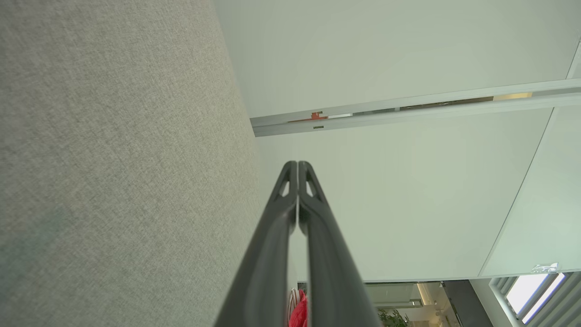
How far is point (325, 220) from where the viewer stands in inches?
2.76

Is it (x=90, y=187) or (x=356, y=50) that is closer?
(x=90, y=187)

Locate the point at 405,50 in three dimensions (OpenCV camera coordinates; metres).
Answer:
(0.316, -0.291, 0.605)

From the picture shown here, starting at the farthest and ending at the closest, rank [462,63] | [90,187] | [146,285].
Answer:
[462,63] > [146,285] > [90,187]

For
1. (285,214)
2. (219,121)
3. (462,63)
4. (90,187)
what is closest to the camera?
(285,214)

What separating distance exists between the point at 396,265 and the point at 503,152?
71.7cm

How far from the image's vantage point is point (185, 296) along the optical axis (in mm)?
202

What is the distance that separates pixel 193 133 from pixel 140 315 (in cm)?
16.4

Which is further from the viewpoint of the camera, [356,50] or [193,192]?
[356,50]

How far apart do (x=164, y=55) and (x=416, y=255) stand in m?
1.298

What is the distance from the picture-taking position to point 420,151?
78.0 centimetres

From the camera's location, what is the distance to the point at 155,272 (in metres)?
0.172

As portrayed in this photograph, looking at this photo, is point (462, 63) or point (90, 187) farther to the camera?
point (462, 63)

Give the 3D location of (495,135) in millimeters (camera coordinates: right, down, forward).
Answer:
(699, -67, 729)

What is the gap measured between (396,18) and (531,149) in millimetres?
702

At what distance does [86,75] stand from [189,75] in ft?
0.376

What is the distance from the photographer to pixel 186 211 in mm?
213

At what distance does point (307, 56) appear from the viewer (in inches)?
24.98

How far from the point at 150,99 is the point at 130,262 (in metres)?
0.129

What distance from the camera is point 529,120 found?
0.691m

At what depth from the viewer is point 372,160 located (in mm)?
811

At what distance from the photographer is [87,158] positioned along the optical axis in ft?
0.430

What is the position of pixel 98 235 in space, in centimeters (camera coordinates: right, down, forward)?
(-12.3, 5.2, 13.4)
